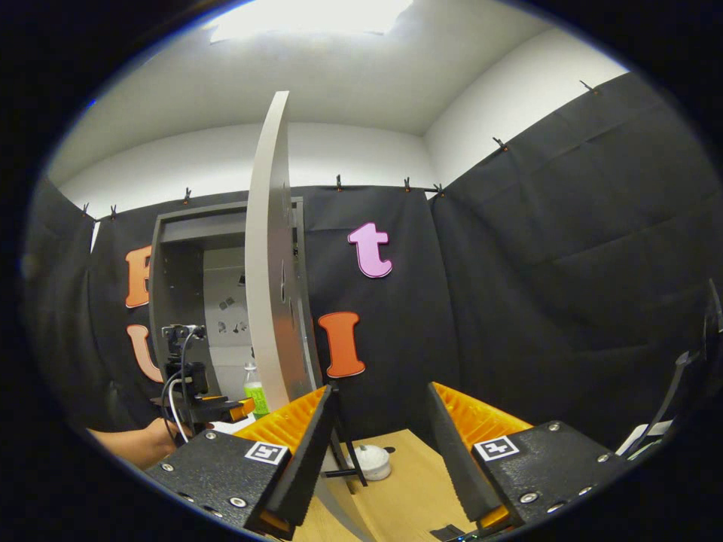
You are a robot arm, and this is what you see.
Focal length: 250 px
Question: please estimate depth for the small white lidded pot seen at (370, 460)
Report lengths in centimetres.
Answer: approximately 48.2 cm

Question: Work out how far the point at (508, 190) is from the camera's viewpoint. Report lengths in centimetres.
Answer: approximately 80.8 cm

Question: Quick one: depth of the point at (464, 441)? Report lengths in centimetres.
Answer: approximately 7.3 cm

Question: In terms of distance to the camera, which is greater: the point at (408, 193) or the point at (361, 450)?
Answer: the point at (408, 193)

